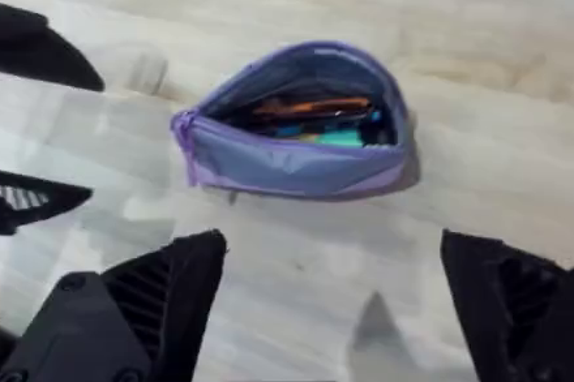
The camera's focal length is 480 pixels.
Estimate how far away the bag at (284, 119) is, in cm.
39.8
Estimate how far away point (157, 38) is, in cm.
54.7
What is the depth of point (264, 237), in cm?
45.0
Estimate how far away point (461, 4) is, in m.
0.463
